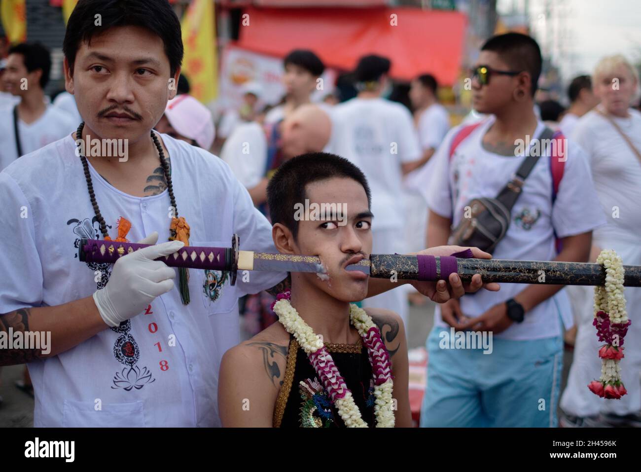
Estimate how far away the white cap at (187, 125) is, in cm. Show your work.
Endpoints: (167, 103), (214, 136)
Physical span ≈ 32.3 cm
Apparent span = √((214 - 167)² + (136 - 103)²) = 57 px
Focal length ≈ 640 px
Depth = focal length × physical span / apparent span = 640 × 32.3 / 57 = 362.7 cm
